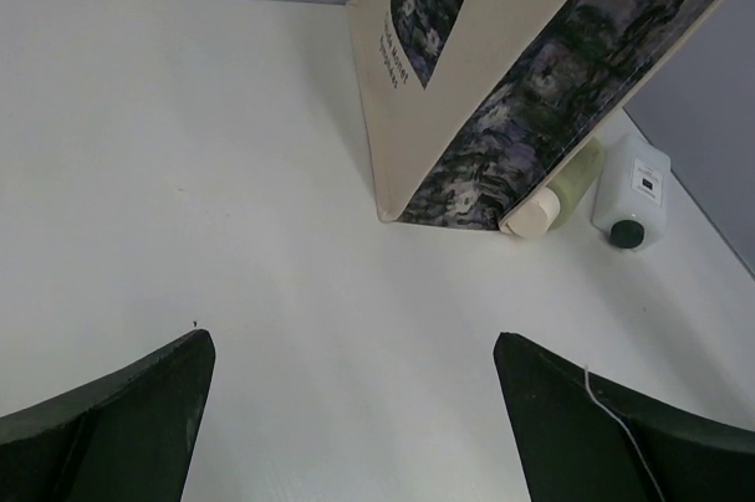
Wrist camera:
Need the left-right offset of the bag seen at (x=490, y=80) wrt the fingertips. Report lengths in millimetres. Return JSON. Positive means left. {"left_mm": -92}
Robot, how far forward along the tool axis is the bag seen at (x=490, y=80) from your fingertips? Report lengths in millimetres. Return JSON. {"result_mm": 256}
